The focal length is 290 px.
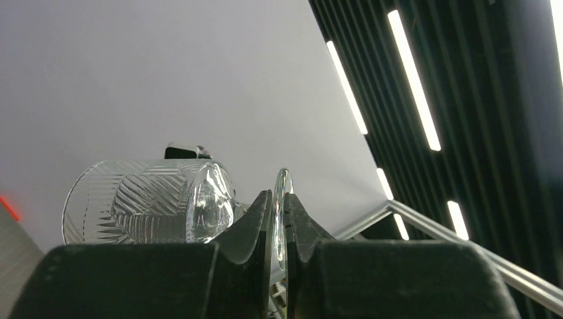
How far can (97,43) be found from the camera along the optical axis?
0.692 meters

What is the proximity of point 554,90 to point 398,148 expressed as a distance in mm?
1506

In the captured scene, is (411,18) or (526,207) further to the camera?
(411,18)

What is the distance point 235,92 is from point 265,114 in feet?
0.343

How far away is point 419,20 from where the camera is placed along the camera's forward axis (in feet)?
6.664

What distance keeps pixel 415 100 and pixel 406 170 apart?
2.948 ft

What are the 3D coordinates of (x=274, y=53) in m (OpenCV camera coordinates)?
(-0.019, -0.298, 0.799)

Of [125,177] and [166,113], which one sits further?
[166,113]

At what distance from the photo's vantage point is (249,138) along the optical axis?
0.828 m

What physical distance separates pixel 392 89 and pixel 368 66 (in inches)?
13.56

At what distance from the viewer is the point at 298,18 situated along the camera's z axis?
797 millimetres

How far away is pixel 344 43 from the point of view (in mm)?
2980

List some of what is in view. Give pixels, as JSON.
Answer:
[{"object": "wine glass", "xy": [149, 203]}]

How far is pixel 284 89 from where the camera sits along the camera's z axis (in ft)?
2.708

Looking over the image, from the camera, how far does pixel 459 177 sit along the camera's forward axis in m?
2.402

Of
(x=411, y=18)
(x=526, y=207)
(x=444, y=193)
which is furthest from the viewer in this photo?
(x=444, y=193)

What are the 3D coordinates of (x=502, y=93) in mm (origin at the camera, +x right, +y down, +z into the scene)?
(1332, -403, 1710)

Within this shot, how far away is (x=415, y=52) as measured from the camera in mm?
2200
